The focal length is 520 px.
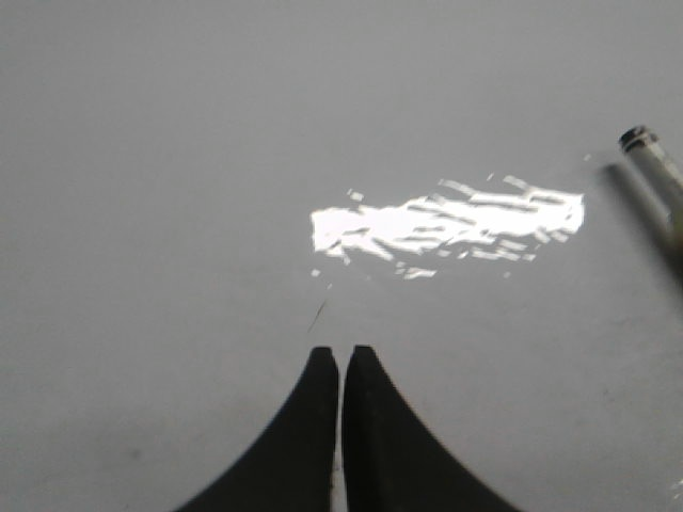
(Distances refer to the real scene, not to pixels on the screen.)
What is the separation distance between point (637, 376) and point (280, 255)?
0.16 metres

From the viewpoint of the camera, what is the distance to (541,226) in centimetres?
25.6

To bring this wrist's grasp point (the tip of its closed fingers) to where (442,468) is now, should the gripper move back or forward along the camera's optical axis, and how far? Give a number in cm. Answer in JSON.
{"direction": "back", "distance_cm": 4.5}

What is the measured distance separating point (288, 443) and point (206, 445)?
5.74 inches

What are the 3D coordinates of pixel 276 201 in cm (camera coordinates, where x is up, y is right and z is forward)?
(1.7, -3.2, 25.8)

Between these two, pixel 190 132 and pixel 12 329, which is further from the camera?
pixel 190 132

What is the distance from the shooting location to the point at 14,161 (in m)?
0.26

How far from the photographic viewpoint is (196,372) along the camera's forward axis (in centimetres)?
21.8

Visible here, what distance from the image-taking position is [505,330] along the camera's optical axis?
0.23m

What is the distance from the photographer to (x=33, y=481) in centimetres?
19.6

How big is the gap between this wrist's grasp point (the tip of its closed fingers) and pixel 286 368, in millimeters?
109

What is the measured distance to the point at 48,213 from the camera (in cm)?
25.0

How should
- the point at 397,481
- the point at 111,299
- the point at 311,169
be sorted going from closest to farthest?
the point at 397,481 < the point at 111,299 < the point at 311,169

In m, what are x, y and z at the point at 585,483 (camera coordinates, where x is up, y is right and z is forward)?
(-0.095, 0.093, 0.203)

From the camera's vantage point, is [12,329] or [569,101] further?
[569,101]

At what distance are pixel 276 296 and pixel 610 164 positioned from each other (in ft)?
0.60

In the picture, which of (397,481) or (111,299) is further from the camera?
(111,299)

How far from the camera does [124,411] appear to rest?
210mm

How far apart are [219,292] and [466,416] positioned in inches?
4.62

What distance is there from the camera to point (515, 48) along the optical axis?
1.010ft

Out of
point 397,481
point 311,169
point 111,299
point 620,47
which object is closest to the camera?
point 397,481

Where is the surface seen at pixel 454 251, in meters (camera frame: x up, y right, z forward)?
(-0.008, 0.053, 0.249)

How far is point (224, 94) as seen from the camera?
0.29 m

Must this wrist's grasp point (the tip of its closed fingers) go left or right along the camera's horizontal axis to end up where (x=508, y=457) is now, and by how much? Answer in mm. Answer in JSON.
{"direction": "right", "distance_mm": 65}

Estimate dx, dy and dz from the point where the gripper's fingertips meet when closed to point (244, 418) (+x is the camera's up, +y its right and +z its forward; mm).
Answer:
(-40, -38, 94)

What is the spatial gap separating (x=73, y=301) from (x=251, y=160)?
0.343 feet

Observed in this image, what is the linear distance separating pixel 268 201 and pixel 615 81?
0.20 metres
